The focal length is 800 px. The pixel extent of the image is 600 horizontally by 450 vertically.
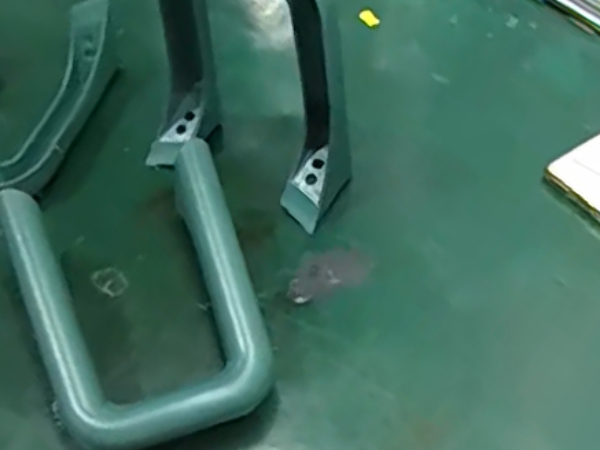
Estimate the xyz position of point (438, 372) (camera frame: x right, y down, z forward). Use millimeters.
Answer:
(73, 77, 415)

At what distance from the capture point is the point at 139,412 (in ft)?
1.23

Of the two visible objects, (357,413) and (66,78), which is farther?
(66,78)

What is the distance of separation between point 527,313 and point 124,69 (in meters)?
0.34

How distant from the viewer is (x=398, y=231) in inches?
18.94

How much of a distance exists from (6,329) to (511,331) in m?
0.28

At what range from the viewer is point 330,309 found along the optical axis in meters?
0.45

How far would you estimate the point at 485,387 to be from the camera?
409 mm

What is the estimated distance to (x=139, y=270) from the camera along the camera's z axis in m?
0.47

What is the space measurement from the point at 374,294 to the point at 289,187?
0.293ft

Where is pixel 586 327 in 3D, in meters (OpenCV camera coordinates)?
(0.156, 0.056, 0.433)

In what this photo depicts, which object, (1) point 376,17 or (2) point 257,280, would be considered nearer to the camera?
(2) point 257,280

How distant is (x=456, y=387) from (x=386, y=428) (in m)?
0.04

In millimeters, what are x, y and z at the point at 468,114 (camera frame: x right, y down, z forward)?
(116, -76, 556)

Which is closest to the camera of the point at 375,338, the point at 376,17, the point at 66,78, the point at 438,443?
the point at 438,443

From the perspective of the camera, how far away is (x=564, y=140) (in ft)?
1.73

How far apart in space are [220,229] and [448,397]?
147 mm

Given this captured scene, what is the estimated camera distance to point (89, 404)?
0.38 meters

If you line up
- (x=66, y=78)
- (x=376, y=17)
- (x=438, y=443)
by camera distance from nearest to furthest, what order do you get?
(x=438, y=443), (x=66, y=78), (x=376, y=17)

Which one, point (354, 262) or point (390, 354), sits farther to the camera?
point (354, 262)

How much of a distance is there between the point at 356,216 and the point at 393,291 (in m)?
0.06

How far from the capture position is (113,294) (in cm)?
46.1

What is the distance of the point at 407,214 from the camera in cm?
49.2
